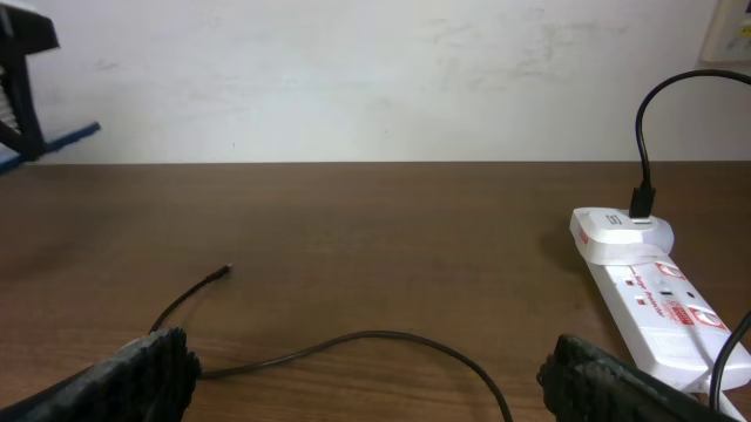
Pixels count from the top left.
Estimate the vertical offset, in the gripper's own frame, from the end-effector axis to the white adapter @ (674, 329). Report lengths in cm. 11.9 centimetres down
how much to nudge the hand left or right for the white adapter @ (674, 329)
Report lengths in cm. 21.5 centimetres to the right
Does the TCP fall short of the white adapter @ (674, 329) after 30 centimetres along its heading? no
